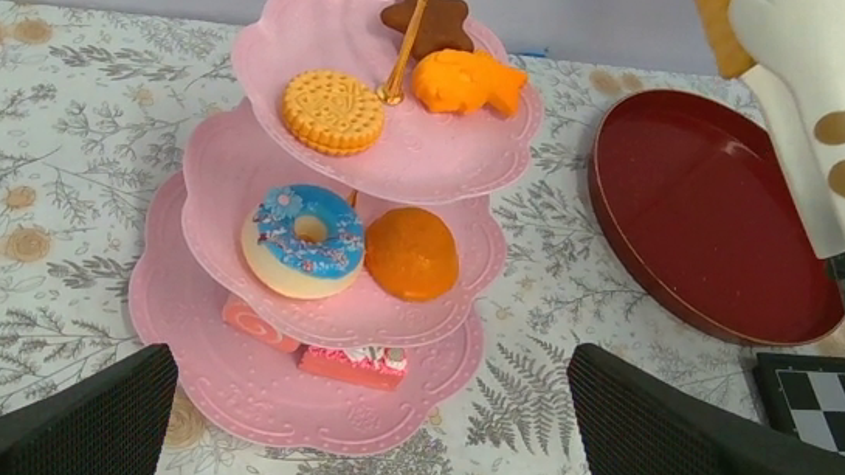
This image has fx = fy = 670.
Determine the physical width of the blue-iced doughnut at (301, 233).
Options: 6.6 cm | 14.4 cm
6.6 cm
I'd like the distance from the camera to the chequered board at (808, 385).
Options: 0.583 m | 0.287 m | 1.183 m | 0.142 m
0.583 m
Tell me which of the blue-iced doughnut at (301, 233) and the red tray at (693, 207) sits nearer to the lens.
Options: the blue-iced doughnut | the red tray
the blue-iced doughnut
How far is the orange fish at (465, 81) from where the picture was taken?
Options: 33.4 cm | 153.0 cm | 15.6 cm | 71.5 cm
33.4 cm
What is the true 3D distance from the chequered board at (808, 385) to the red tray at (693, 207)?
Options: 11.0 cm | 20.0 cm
20.0 cm
